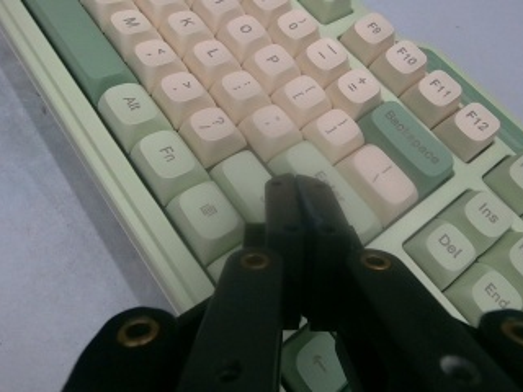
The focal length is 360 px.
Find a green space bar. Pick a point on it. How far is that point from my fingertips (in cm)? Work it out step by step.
Where the fingertips would meet: at (293, 216), depth ≈ 11.2 cm
Green space bar: at (89, 56), depth ≈ 12.7 cm
Ahead = object depth - fingertip depth = 12.7 - 11.2 = 1.5 cm
Right of the fingertips ≈ -7.2 cm
Down from the fingertips ≈ -5.7 cm
Distance = sqrt(ahead^2 + right^2 + down^2) = sqrt(1.5^2 + (-7.2)^2 + (-5.7)^2) = 9.3 cm
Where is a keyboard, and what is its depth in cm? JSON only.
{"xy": [211, 93], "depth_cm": 13.2}
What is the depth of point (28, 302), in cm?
11.1
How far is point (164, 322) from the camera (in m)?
0.061
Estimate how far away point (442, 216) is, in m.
0.123
